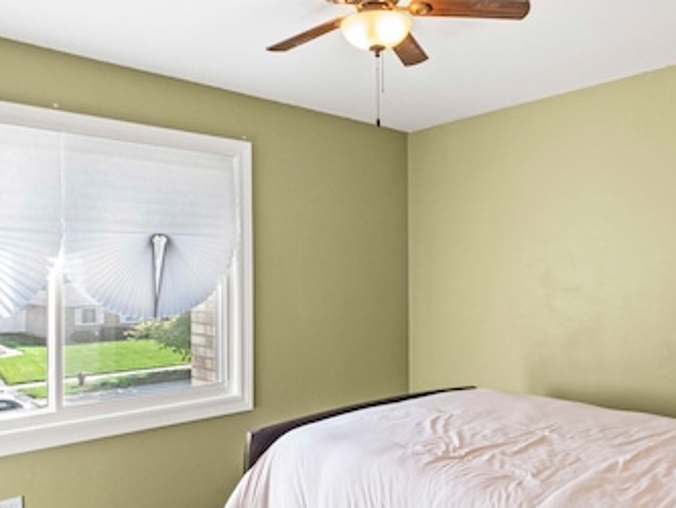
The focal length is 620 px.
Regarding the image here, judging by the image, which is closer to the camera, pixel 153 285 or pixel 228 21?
pixel 228 21

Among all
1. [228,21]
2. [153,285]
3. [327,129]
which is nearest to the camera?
[228,21]

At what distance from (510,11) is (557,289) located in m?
2.12

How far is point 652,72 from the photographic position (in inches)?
129

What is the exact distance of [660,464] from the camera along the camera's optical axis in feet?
6.56

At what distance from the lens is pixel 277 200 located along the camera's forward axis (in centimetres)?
397

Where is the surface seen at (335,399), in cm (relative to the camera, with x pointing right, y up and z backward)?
(0, -99, -419)

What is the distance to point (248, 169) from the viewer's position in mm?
3812

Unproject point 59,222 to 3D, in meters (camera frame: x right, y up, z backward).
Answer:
(-1.36, 0.15, -3.18)

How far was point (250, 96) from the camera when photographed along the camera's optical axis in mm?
3870

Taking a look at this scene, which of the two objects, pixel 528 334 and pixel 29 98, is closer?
pixel 29 98

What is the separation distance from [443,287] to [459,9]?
2597 millimetres

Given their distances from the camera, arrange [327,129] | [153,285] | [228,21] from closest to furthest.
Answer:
[228,21]
[153,285]
[327,129]

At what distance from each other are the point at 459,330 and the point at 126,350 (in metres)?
2.18

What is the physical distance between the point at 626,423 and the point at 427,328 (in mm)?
2010

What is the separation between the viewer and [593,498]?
5.52 feet

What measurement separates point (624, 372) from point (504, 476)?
1807 mm

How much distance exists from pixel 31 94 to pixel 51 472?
183cm

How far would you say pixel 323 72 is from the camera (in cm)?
342

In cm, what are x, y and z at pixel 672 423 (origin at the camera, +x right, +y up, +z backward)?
(148, -75, -261)

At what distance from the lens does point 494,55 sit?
315 cm

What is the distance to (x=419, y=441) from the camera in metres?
2.34

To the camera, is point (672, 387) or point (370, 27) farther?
point (672, 387)
